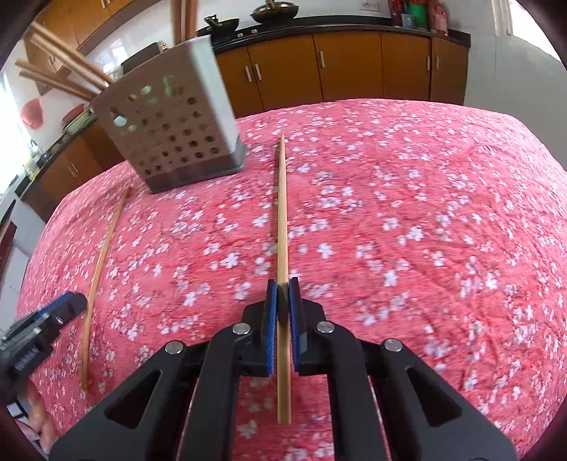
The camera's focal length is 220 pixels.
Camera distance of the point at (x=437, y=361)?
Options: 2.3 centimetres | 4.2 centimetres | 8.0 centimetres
8.0 centimetres
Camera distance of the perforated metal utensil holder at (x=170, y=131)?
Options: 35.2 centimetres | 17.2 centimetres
17.2 centimetres
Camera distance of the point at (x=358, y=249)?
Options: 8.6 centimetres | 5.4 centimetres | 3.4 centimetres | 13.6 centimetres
13.6 centimetres
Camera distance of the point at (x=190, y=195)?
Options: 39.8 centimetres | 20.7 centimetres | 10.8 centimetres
20.7 centimetres
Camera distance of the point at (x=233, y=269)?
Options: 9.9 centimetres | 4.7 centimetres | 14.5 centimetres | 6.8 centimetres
14.5 centimetres
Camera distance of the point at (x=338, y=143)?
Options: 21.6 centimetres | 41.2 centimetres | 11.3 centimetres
21.6 centimetres
